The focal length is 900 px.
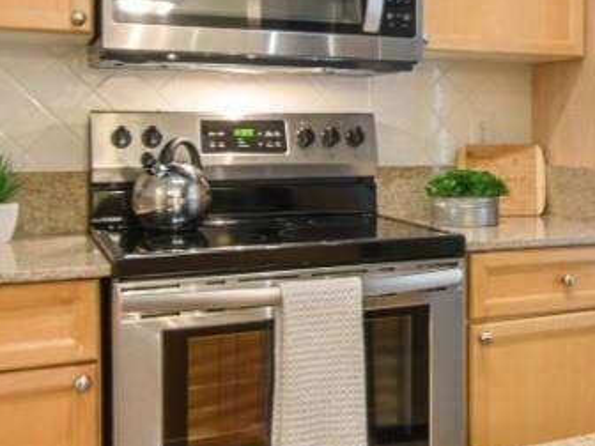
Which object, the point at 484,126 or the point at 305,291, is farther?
the point at 484,126

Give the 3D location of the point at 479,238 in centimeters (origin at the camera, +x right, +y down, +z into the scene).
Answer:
(47, 4, 230)

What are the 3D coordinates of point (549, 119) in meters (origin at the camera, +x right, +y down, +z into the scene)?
(0.82, -0.33, 2.81)

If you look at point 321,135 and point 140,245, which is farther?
point 321,135

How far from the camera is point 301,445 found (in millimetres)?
2046

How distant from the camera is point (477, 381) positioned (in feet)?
7.40

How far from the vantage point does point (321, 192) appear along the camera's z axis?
2.69m

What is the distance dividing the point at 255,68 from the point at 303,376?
90 centimetres

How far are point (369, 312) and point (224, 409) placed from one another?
38 centimetres

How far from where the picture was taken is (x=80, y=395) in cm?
201

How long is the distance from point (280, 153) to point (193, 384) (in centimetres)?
83

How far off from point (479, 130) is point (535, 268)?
2.39 ft

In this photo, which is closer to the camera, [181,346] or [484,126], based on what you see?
[181,346]

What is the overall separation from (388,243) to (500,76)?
1.03 m

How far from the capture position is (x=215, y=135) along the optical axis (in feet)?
8.53

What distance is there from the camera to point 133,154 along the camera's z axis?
255 cm

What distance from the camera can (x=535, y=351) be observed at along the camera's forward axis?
2.30m

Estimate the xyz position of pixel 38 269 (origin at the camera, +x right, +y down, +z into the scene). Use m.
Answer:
(-0.50, 0.09, 1.96)

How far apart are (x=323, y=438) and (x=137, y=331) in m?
0.46

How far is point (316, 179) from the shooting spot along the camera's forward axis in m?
2.68

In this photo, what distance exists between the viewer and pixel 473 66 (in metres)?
2.84
